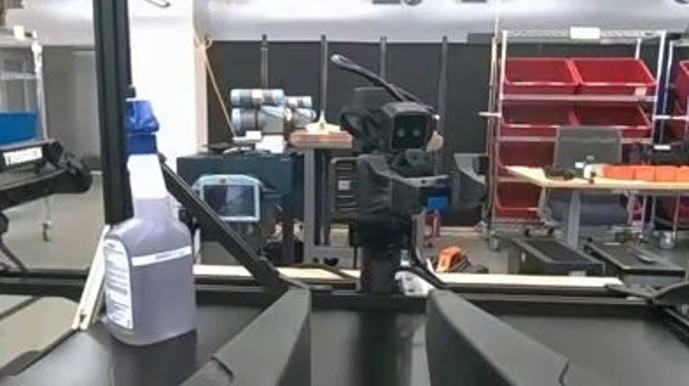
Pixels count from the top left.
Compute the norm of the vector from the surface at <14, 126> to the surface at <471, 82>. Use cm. 319.4 centimeters
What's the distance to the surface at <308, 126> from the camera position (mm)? 2904 millimeters
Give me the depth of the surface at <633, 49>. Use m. 4.233 meters
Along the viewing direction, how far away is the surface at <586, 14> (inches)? 199.6 inches
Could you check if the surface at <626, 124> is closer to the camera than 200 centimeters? no
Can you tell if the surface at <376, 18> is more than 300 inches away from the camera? no
